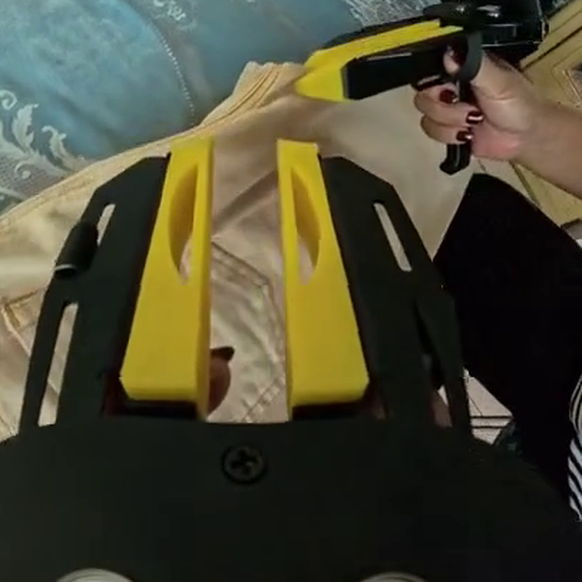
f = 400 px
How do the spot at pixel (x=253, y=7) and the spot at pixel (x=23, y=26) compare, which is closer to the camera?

spot at pixel (x=23, y=26)

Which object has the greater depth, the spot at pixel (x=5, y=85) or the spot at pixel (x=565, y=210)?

spot at pixel (x=565, y=210)

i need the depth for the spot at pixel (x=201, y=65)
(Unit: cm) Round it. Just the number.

44

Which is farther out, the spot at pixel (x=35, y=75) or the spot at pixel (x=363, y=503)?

spot at pixel (x=35, y=75)

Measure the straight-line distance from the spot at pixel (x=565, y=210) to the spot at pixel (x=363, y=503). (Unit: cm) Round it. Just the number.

279

